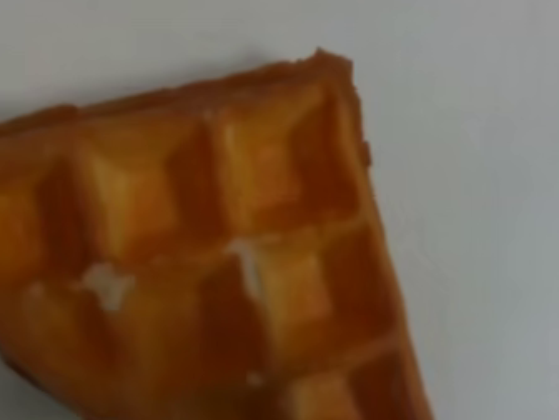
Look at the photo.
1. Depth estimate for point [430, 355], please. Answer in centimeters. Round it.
21
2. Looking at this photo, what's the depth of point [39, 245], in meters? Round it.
0.16
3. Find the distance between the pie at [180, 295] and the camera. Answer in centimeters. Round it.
17
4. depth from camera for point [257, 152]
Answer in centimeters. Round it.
17
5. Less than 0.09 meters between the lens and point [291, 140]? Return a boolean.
false
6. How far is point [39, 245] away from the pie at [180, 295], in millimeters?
24
